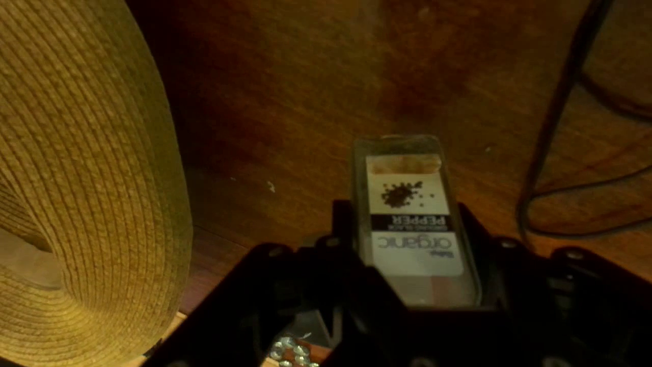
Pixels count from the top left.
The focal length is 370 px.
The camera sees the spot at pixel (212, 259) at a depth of 36.8cm.
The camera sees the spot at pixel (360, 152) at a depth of 16.6cm.
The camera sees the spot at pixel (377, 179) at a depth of 15.5cm.
